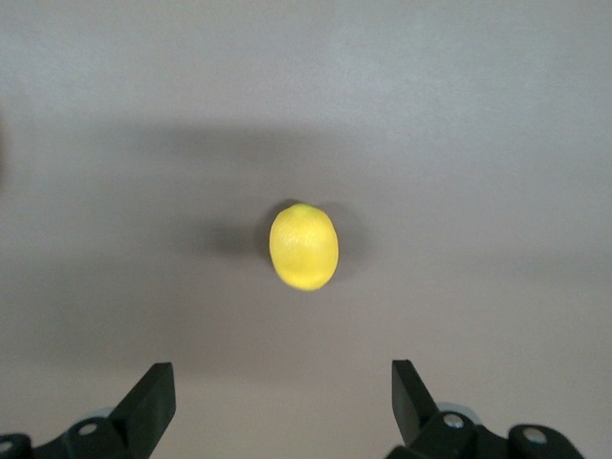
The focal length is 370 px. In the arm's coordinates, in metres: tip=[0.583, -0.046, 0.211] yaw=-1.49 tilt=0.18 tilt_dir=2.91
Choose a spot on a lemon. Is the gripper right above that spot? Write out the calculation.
Lemon: pixel (302, 233)
Going straight down, the gripper lands at: (303, 248)
Gap right in the image ~ -0.001 m
Gap up in the image ~ 0.012 m
Image right, in the arm's axes = (cos(yaw), sin(yaw)) = (cos(-1.49), sin(-1.49)) = (0.081, -0.997)
Image up, in the arm's axes = (-sin(yaw), cos(yaw)) = (0.997, 0.081)
Move = gap right * image right + gap up * image up = -0.001 * (0.081, -0.997) + 0.012 * (0.997, 0.081) = (0.012, 0.002) m
Goal = tip + move = (0.583, -0.046) + (0.012, 0.002) = (0.595, -0.044) m
Distance to move = sqrt(0.012**2 + 0.002**2) = 0.012 m
Lined up (within 0.02 m)? 0.012 < 0.02, so yes
